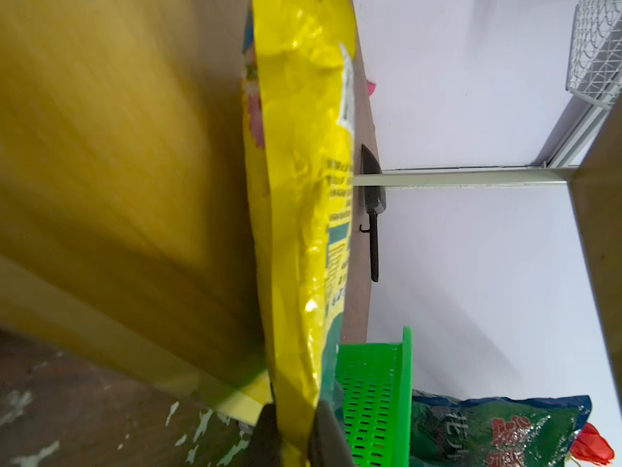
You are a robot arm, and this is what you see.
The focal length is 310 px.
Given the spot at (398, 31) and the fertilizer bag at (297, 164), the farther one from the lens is the spot at (398, 31).
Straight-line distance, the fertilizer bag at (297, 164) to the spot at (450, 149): 79.4 centimeters.
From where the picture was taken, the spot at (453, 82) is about 60.2 centimeters away.
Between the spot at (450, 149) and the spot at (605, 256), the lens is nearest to the spot at (605, 256).
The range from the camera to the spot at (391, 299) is 80.3 centimeters.
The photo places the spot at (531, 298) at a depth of 73.2 centimeters.
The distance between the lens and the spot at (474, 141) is 73.8 centimeters.
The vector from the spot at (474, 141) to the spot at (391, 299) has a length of 39.7 centimeters.
